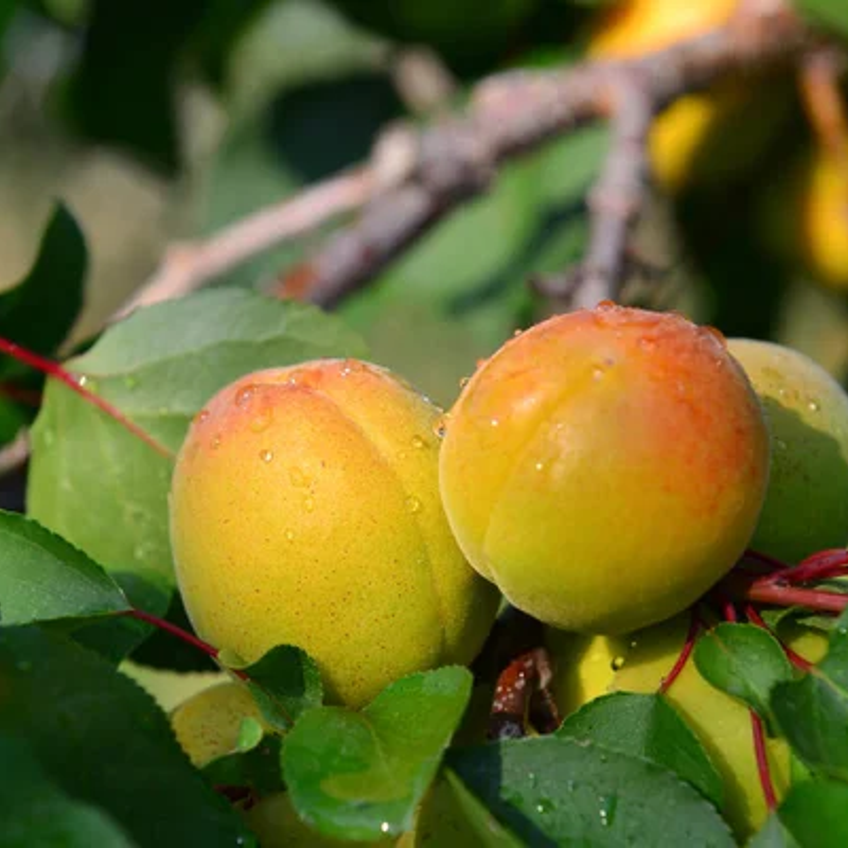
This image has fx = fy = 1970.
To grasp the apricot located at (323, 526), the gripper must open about 5 centimeters.
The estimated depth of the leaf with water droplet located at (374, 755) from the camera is 24 centimeters.
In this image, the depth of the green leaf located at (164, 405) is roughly 31 centimeters.
